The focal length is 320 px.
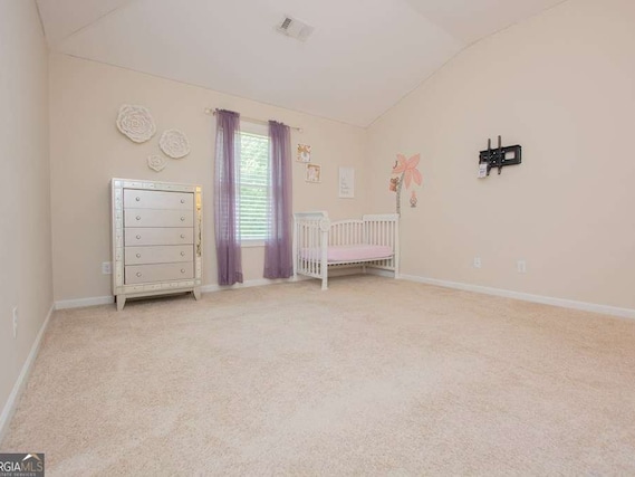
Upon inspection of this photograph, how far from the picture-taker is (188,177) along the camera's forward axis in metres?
3.34

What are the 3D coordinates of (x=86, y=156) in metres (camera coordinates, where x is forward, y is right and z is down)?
(2.87, -2.02, -0.72)

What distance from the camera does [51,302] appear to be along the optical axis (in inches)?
104

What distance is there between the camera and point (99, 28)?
2644 mm

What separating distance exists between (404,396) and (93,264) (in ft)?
9.46

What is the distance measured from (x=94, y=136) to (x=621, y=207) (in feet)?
14.5

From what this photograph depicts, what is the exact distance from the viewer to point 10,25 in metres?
1.50

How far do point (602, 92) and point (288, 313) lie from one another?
10.1 feet

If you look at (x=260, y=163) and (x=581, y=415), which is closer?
(x=581, y=415)

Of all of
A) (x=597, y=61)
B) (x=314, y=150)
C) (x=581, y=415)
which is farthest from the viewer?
(x=314, y=150)

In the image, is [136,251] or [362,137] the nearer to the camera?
[136,251]

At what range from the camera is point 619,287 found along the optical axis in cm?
238

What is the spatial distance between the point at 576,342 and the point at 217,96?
149 inches

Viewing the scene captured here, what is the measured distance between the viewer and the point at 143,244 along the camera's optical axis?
274 centimetres

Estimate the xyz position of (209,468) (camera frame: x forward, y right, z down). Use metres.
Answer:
(0.92, -0.31, 0.66)

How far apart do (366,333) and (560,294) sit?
1.92 m

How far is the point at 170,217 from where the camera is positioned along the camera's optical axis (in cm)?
287

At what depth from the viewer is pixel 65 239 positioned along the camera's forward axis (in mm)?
2804

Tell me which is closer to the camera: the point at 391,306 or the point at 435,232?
the point at 391,306

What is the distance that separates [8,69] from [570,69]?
375cm

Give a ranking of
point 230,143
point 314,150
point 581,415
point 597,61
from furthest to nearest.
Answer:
1. point 314,150
2. point 230,143
3. point 597,61
4. point 581,415

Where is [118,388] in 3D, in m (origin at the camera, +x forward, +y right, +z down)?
(1.40, -0.85, 0.65)

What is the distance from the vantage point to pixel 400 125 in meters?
4.21
